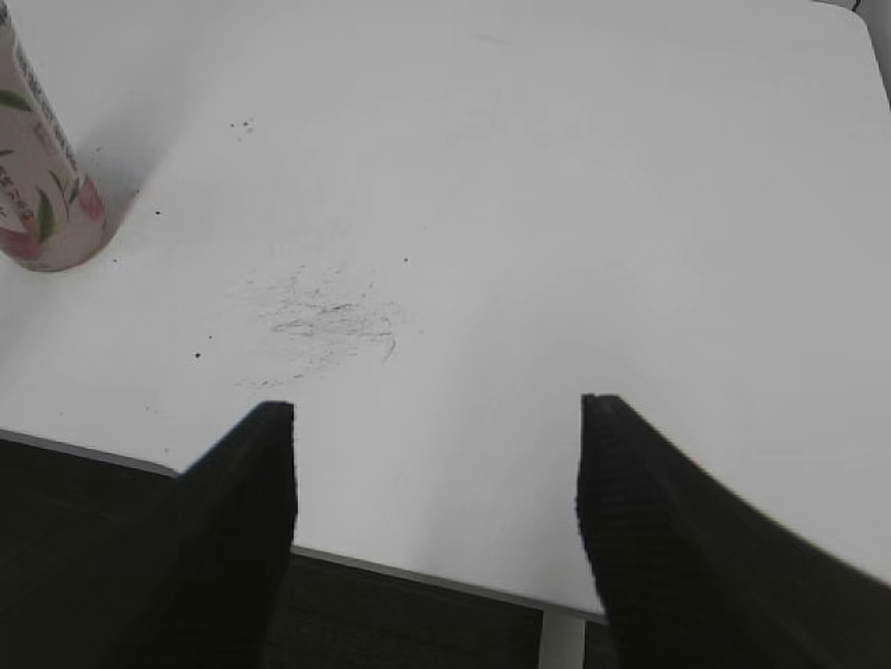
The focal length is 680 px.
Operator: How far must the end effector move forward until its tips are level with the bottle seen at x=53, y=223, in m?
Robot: 0.284 meters.
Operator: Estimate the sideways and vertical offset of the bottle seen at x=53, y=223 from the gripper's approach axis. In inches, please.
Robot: Left by 8.5 inches; down by 1.8 inches.
